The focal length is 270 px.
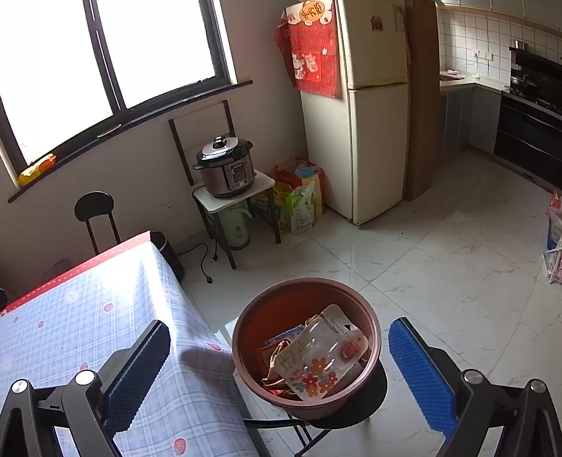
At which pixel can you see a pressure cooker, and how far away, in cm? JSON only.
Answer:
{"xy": [228, 168], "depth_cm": 125.2}

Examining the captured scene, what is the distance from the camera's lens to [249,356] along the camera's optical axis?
45.7 cm

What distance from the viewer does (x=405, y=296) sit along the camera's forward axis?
1.230m

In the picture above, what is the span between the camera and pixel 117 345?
0.425 m

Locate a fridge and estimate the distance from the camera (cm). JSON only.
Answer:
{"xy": [367, 104], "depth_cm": 123.5}

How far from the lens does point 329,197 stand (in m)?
1.803

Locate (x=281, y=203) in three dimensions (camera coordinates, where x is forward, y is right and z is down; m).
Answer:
(1.634, 0.004, -0.152)

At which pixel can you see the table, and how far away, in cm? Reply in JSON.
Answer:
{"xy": [71, 334], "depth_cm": 45.3}

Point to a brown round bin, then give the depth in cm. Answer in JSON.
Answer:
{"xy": [307, 347], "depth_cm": 41.5}

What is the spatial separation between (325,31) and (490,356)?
1730 mm

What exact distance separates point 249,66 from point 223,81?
0.195 m

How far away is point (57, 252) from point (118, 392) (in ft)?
5.661

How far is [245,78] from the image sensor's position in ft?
4.759

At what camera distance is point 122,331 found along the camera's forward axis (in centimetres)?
45.1

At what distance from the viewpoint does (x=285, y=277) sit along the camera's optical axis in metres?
1.468

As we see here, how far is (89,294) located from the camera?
54.5 cm

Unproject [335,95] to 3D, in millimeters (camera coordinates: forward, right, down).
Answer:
(1260, 282, -687)

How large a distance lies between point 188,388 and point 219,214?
1.234 m

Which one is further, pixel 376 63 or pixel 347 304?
pixel 376 63

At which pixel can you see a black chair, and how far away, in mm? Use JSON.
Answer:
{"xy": [94, 205], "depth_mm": 998}

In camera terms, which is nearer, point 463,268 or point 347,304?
point 347,304
